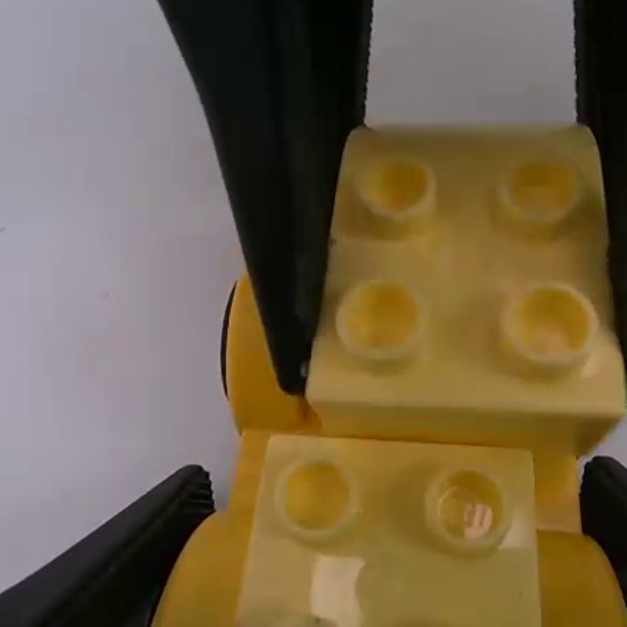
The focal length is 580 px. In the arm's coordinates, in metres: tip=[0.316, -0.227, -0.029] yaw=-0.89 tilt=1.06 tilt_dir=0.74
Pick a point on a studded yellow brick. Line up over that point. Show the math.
Studded yellow brick: pixel (466, 281)
Where the gripper would land: (397, 494)
Error right in the image ≈ 0.012 m
Error up in the image ≈ 0.012 m
Image right, in the arm's axes = (cos(yaw), sin(yaw)) = (cos(-0.89), sin(-0.89)) = (0.629, -0.777)
Image up, in the arm's axes = (-sin(yaw), cos(yaw)) = (0.777, 0.629)
Move = error right × image right + error up × image up = 0.012 × (0.629, -0.777) + 0.012 × (0.777, 0.629) = (0.017, -0.002) m
Goal = tip + move = (0.316, -0.227) + (0.017, -0.002) = (0.333, -0.229) m
Length of the move = √(0.017² + (-0.002)²) = 0.017 m
Lined up before moving (within 0.02 m)? 0.017 < 0.02, so yes
